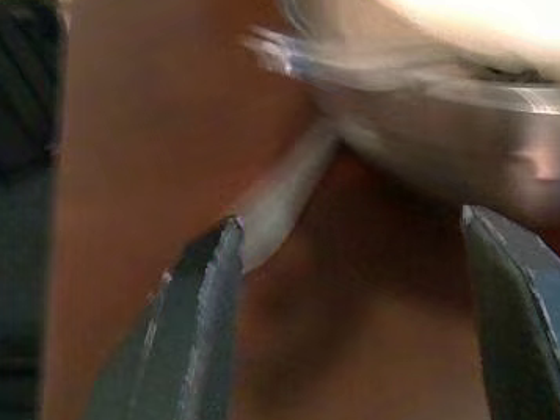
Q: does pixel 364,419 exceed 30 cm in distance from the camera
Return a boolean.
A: false
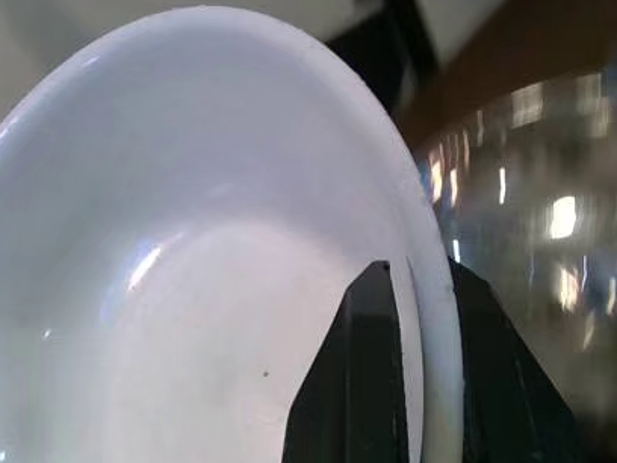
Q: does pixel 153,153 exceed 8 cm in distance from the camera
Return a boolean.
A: true
